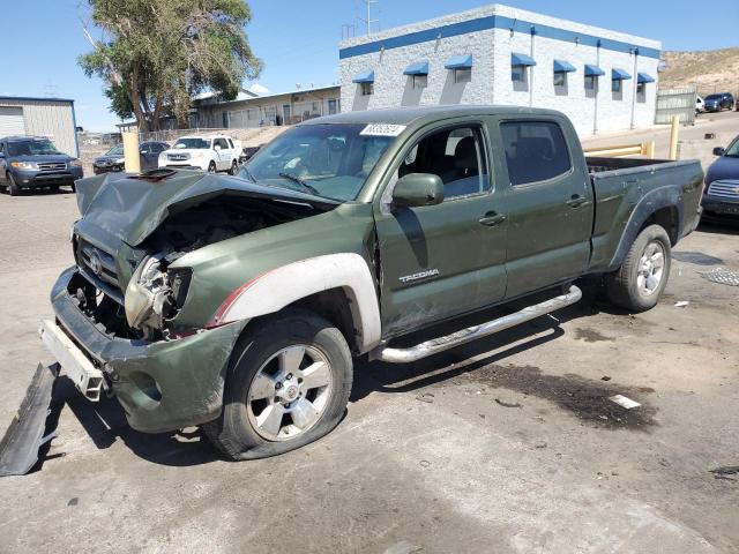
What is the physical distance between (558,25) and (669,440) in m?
30.9

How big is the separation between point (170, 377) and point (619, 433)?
104 inches

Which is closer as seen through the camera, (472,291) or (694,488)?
(694,488)

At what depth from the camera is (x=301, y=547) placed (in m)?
2.79

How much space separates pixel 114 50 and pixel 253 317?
46.3 metres

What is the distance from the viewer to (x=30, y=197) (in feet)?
60.0

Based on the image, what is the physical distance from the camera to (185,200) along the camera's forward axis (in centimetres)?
322

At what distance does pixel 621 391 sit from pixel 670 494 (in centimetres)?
133

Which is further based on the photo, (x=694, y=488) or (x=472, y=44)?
(x=472, y=44)

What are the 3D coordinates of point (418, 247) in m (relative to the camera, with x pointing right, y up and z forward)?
(0.31, 0.18, 3.91)

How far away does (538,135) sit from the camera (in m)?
4.91

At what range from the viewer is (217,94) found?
52.2 meters

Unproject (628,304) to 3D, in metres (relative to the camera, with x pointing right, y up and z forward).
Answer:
(2.47, -0.26, 5.96)

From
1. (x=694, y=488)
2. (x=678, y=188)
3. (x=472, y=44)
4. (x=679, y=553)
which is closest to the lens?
(x=679, y=553)

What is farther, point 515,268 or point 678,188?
point 678,188

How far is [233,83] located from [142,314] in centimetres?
4795

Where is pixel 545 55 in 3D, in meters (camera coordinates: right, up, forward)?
(8.49, 10.66, 30.17)

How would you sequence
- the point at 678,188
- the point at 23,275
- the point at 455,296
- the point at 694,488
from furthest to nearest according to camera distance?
the point at 23,275 → the point at 678,188 → the point at 455,296 → the point at 694,488

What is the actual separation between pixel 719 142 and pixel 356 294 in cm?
2281

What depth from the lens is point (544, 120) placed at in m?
4.99

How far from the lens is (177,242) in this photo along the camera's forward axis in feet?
11.9

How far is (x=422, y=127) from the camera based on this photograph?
412 centimetres

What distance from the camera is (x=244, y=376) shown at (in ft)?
10.7
